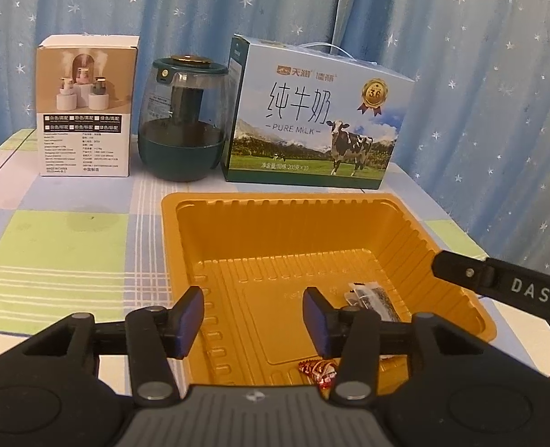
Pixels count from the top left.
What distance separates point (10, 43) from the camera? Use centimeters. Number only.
57.3

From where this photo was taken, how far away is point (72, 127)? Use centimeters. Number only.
37.0

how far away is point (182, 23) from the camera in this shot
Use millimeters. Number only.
602

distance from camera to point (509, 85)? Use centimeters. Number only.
62.8

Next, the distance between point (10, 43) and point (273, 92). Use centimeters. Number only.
75.0

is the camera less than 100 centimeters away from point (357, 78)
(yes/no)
yes

